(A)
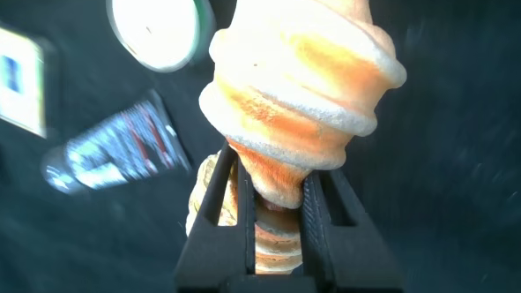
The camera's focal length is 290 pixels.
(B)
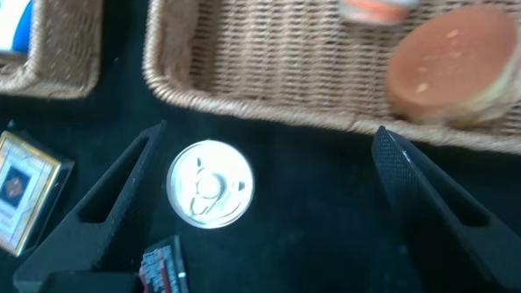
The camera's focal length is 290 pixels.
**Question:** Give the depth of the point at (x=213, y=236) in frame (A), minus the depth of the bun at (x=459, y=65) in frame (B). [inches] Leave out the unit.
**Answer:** -3.7

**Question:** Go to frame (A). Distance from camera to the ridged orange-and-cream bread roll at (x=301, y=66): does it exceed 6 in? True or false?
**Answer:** False.

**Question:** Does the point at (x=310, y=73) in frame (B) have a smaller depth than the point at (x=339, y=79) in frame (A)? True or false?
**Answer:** False.

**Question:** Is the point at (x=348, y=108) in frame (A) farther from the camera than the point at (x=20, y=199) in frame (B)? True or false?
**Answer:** False.

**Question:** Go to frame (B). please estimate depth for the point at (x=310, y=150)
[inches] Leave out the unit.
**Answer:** 9.6

